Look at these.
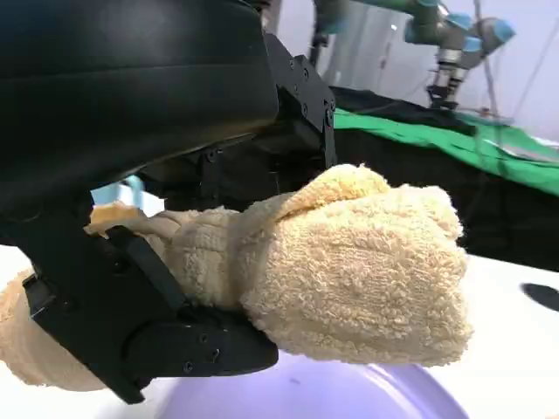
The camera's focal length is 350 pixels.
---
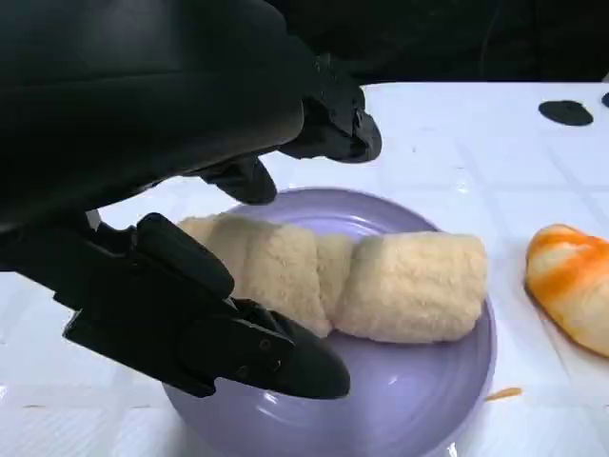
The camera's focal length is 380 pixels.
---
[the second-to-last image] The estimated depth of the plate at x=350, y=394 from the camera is 24.5 cm.
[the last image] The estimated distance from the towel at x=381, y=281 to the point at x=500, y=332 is 9.8 cm.
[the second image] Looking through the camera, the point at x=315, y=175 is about 33.8 cm away.
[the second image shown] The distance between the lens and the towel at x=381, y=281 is 18.9 cm.
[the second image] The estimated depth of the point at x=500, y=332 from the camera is 22.9 cm.
